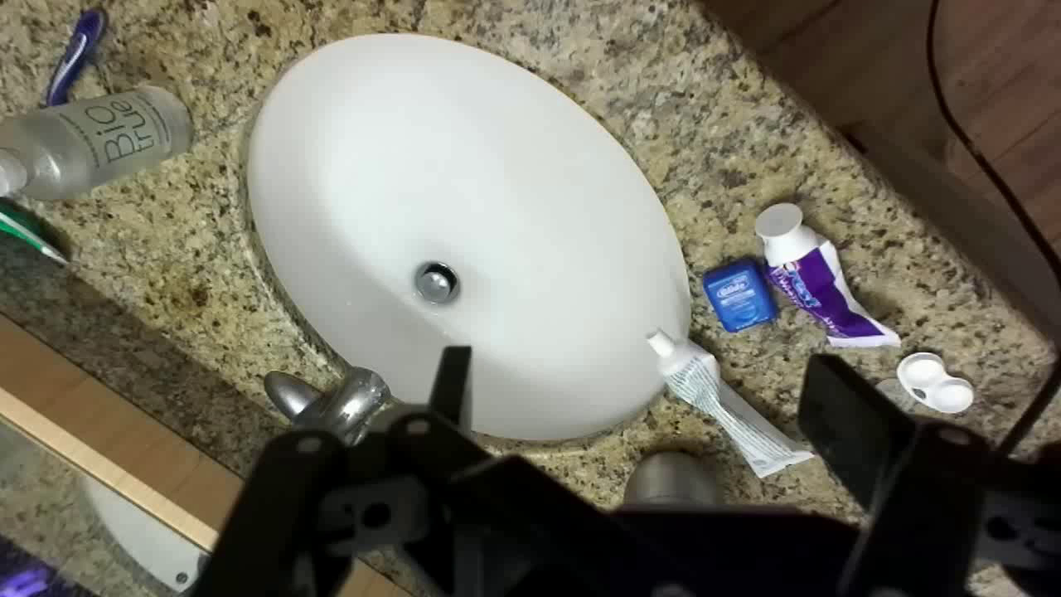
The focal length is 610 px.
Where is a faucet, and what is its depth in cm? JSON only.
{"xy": [344, 407], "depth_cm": 52.6}
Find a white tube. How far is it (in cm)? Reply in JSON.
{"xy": [729, 407], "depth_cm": 52.0}
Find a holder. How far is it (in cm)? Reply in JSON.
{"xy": [670, 478], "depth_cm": 53.3}
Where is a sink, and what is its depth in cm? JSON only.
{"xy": [472, 208], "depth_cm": 51.7}
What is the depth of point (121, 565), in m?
0.85
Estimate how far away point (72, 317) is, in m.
0.59
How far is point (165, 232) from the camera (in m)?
0.58
